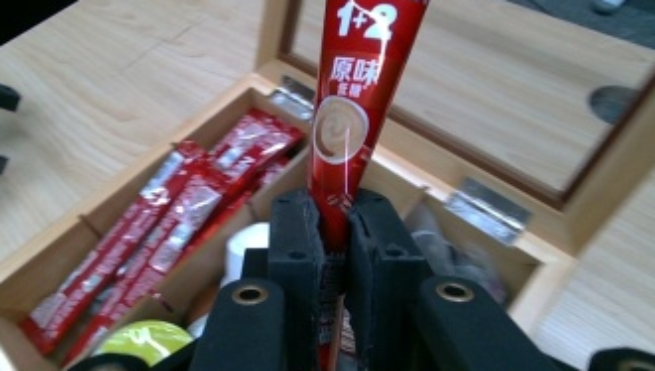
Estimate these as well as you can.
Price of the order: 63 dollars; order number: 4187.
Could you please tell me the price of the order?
The price of the order is 63 dollars.

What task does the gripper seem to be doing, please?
Picking up a red stick packet

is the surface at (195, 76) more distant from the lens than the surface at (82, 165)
Yep

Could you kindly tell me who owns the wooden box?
I'm sorry, but I can't tell from the photo who owns the wooden box.

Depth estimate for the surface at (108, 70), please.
Depth: 0.422 m.

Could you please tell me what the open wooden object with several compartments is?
A wooden storage box

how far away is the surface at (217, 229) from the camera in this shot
Roughly 0.232 m from the viewpoint.

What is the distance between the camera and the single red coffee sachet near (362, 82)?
The single red coffee sachet near (362, 82) sits about 0.084 m away.

